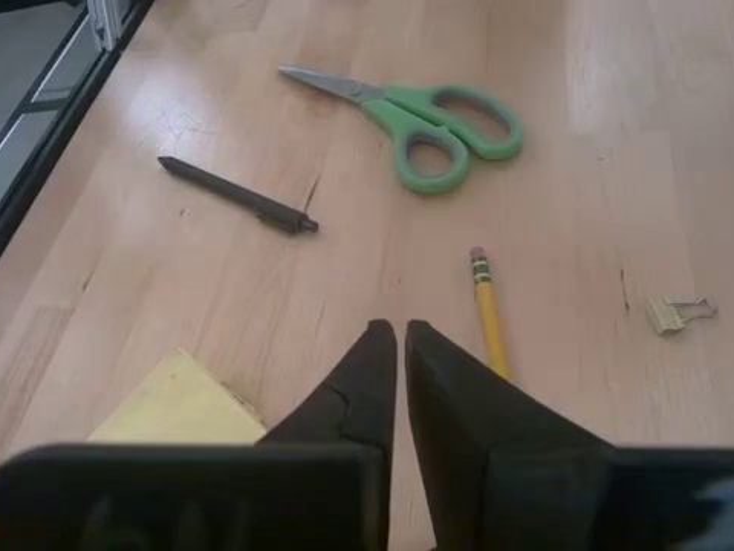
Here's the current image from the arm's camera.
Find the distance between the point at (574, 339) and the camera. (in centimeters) 22.1
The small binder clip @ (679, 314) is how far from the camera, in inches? 8.5
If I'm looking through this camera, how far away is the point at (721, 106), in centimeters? 26.5
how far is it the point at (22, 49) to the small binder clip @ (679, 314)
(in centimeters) 302.7
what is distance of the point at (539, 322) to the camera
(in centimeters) 22.9
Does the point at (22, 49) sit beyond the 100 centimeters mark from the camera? yes
